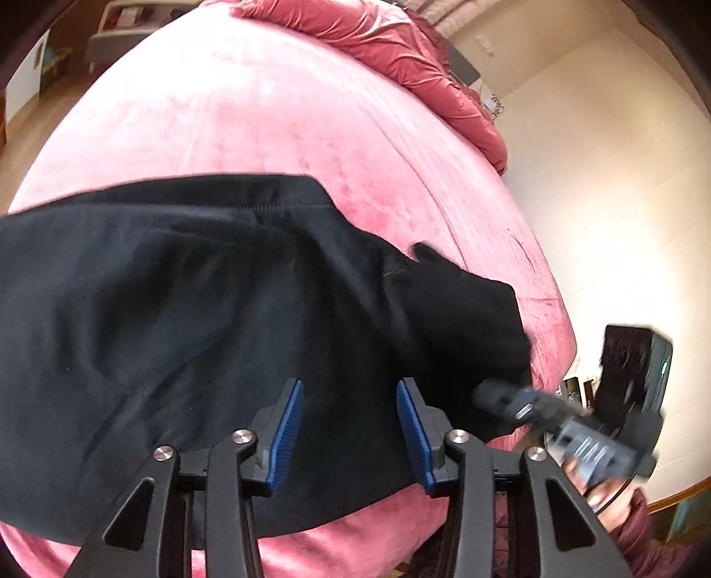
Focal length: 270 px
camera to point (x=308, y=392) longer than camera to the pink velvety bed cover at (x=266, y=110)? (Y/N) N
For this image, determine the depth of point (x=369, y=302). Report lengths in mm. 228
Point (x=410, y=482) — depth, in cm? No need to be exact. 21
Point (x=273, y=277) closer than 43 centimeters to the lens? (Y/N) Y
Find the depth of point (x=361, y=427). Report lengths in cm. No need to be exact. 19
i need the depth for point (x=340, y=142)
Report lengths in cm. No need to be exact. 31
